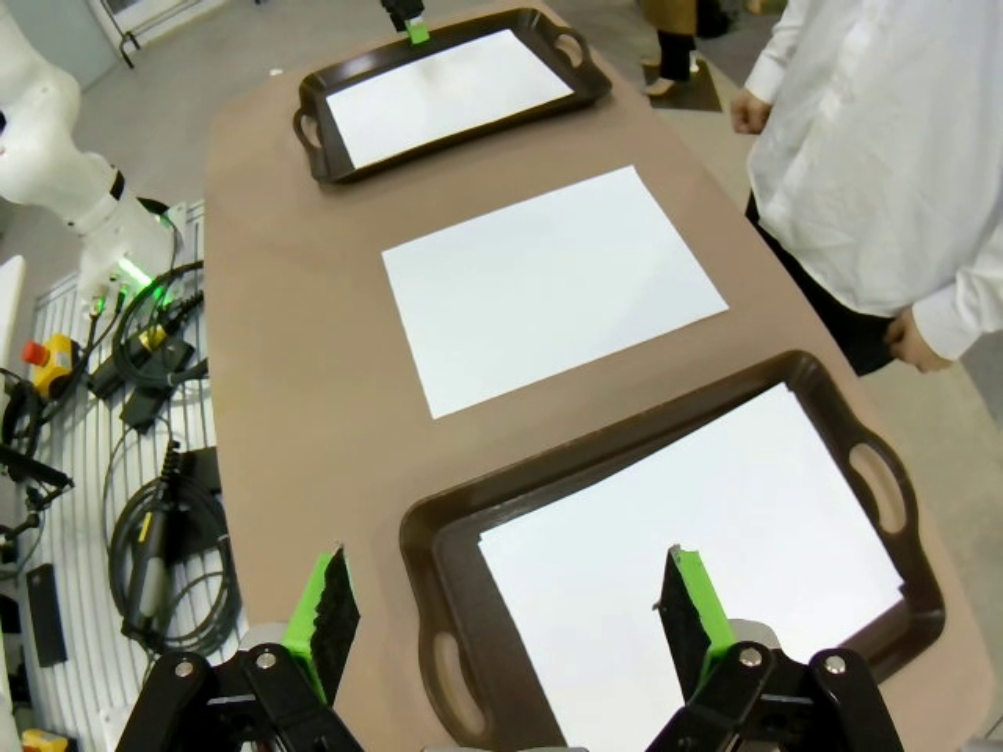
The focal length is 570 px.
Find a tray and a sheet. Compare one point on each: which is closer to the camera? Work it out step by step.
Tray: at (461, 603), depth ≈ 42.1 cm
Sheet: at (558, 281), depth ≈ 54.5 cm
Compare the depths: 42.1 < 54.5
Closer: tray
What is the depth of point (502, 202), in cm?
60.0
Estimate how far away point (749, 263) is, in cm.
52.8
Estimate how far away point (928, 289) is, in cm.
51.0
